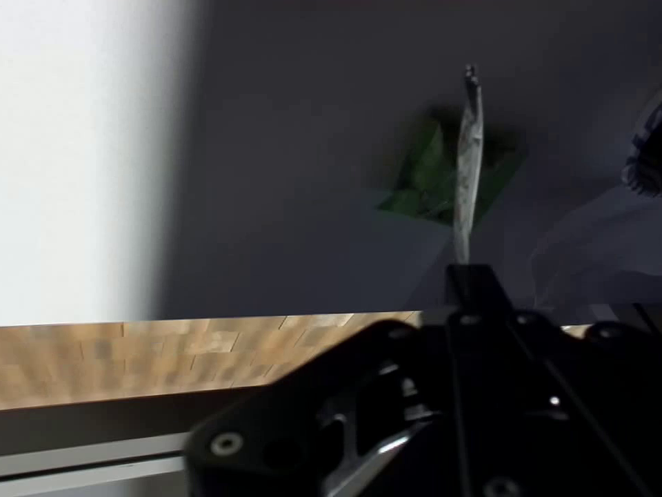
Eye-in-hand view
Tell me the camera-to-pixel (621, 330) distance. 11.4 cm
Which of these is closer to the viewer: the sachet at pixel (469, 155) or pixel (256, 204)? the sachet at pixel (469, 155)
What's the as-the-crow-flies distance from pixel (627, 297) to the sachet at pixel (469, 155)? 63.5 cm
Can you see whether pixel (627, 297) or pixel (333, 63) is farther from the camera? pixel (627, 297)
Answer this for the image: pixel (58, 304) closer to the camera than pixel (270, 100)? no
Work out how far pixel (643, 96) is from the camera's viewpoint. 37.8 cm
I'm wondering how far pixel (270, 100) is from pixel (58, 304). 26.0 cm
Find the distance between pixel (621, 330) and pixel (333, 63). 24.6 cm
